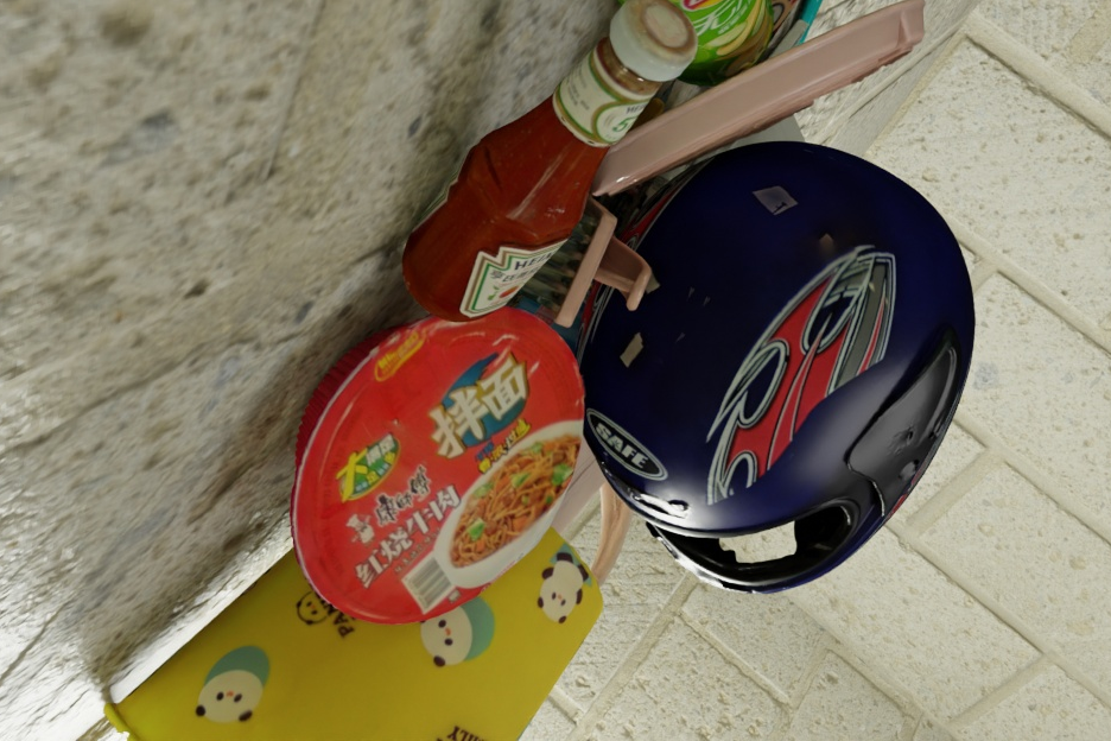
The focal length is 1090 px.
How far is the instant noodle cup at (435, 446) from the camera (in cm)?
62.1
